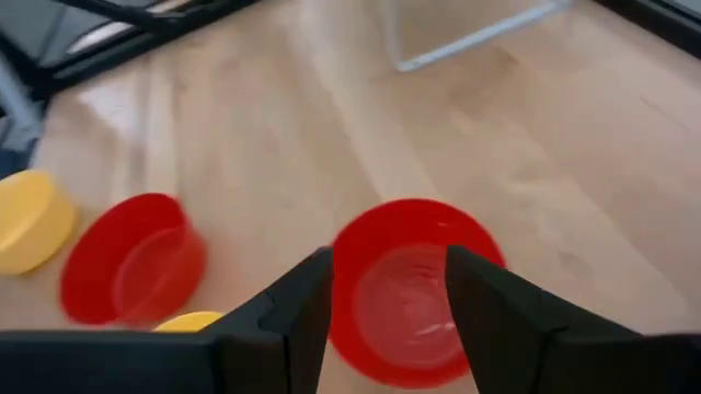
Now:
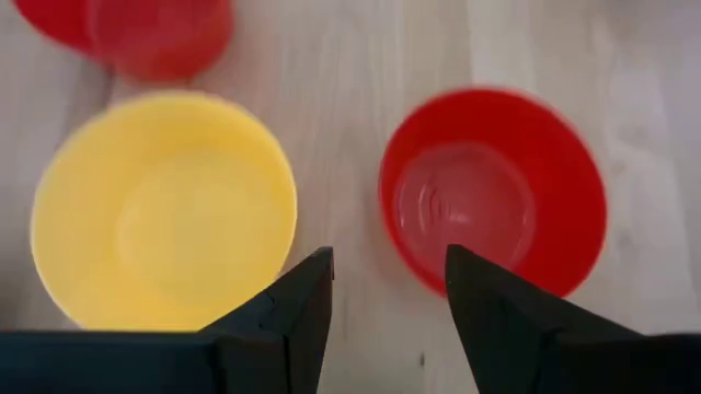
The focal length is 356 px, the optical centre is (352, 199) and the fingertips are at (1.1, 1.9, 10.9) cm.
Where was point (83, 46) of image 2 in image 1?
[113, 318]
